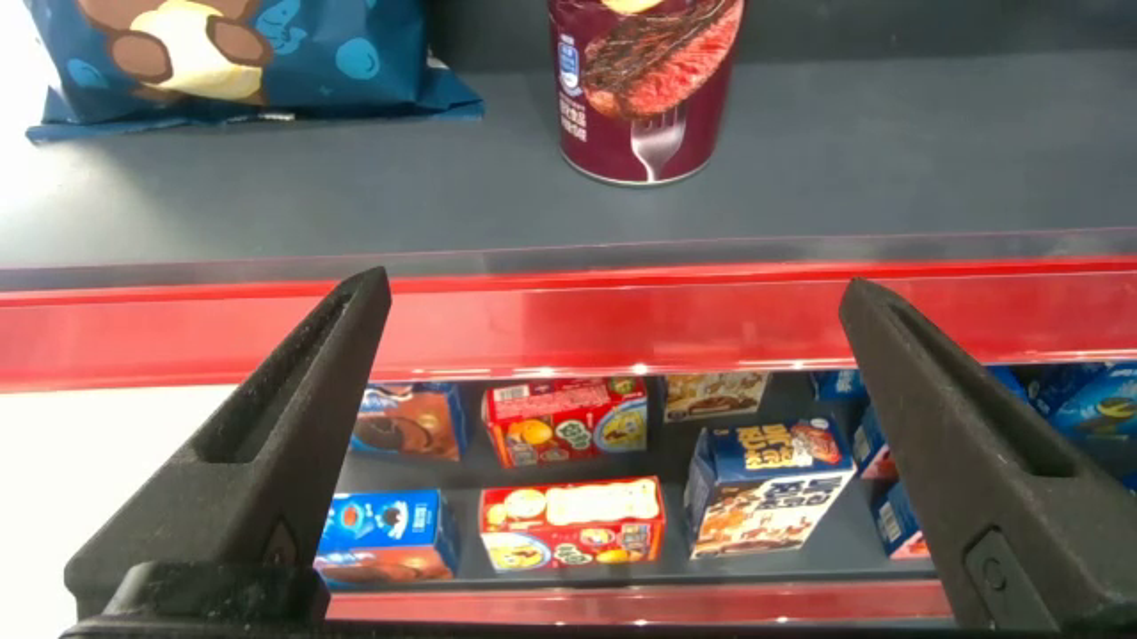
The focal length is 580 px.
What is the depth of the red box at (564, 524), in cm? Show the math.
Real size ≈ 14.4 cm
Edge pixels: (480, 531), (664, 517)
Size in the image = √((664 - 480)² + (531 - 517)²) = 185 px
Depth = focal length × real size / size in the image = 580 × 14.4 / 185 = 45.1 cm
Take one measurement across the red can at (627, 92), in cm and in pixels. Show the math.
Real size ≈ 6.0 cm
Edge pixels: (558, 92), (725, 92)
Size in the image = 725 - 558 = 167 px
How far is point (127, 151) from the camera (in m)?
0.242
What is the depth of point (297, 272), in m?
0.202
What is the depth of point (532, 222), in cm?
21.1
